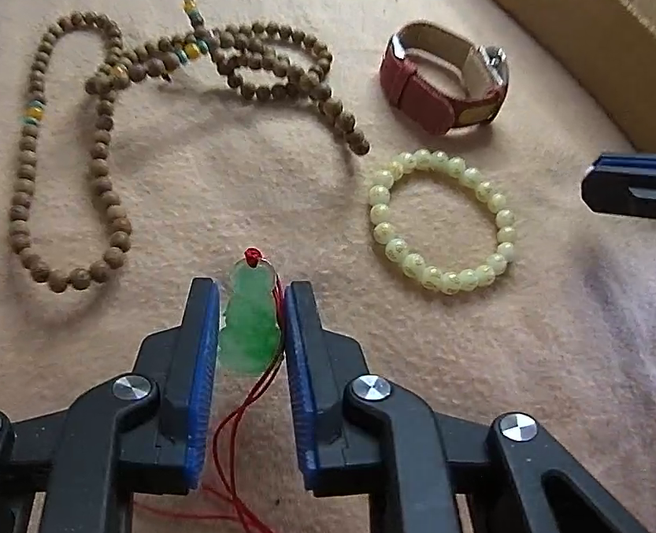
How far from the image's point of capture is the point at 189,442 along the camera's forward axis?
76mm

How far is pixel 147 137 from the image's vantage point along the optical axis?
0.166 m

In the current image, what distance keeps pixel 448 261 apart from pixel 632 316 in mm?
98

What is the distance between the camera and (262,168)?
17.3cm

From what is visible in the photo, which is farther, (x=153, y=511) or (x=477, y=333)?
(x=477, y=333)

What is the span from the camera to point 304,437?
81 mm

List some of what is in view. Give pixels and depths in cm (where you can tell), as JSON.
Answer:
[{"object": "jade pendant", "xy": [246, 328], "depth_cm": 11.9}, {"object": "long bead strand", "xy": [103, 123]}]

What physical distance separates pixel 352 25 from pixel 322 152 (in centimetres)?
9.0

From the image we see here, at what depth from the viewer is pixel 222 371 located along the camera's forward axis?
0.457 ft

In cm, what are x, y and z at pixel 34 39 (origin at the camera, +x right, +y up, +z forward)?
(-13.3, 10.0, 17.3)

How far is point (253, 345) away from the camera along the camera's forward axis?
0.119 m

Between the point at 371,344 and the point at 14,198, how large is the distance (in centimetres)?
12.8

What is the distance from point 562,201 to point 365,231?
101mm

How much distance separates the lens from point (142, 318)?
0.139 meters

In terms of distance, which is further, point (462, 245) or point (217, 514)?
point (462, 245)

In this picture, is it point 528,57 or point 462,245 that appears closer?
point 462,245

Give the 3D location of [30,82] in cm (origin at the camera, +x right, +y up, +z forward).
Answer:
(-12.0, 7.1, 15.9)

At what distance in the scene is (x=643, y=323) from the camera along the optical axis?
0.186 m
